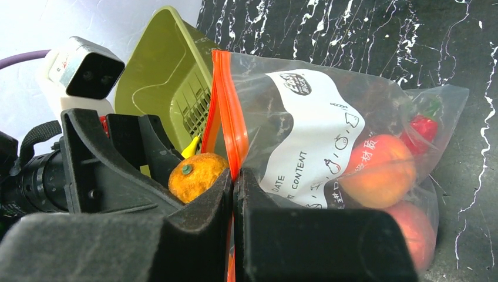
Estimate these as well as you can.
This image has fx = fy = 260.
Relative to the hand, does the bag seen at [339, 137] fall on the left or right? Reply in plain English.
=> The answer is right.
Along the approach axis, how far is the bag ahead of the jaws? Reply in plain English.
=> Around 2.4 cm to go.
